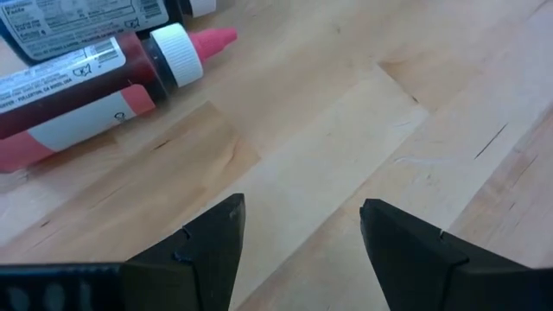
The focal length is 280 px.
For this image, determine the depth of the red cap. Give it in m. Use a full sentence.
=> From the look of it, the red cap is 0.137 metres from the camera.
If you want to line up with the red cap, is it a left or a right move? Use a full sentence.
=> The lateral correction needed for the red cap is to the left.
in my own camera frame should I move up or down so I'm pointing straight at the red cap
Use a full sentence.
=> Per the wrist feed, pointing the jaws at the red cap needs a move up.
